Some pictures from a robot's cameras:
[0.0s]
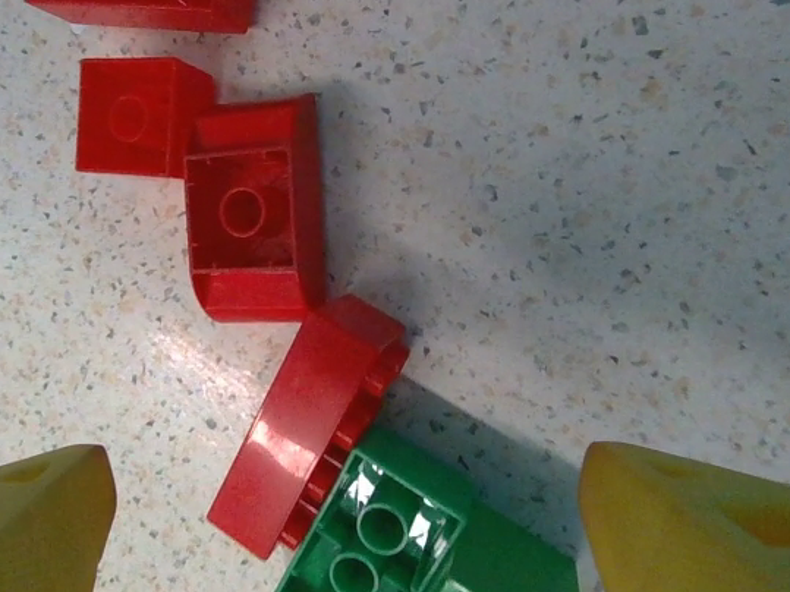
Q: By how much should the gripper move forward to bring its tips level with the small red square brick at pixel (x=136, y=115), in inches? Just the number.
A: 3.5
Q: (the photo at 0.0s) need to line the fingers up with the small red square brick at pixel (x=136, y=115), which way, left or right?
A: left
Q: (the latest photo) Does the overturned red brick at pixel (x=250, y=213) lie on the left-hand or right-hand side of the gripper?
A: left
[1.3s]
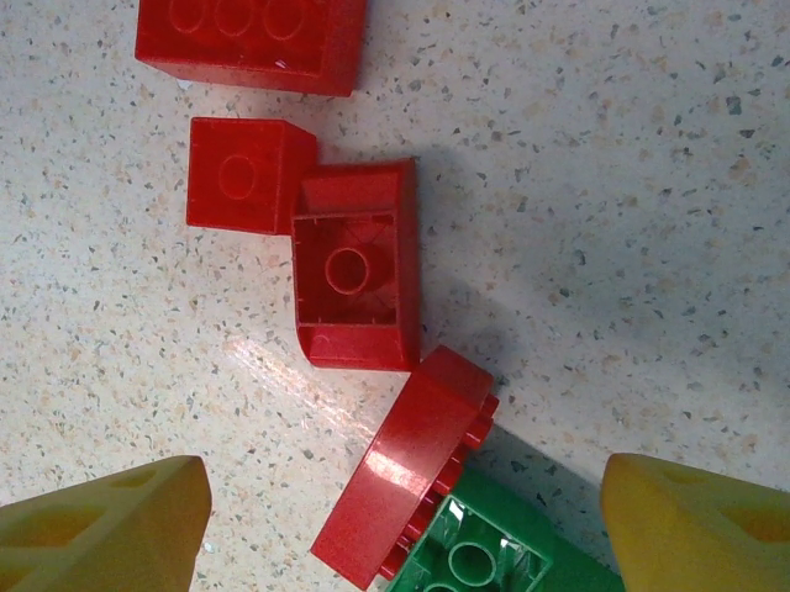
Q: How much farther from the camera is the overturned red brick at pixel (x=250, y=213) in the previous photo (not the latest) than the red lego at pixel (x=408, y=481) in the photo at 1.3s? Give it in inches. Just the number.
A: 1.1
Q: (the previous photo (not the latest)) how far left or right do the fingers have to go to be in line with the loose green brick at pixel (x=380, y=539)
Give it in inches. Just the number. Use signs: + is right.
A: 0.4
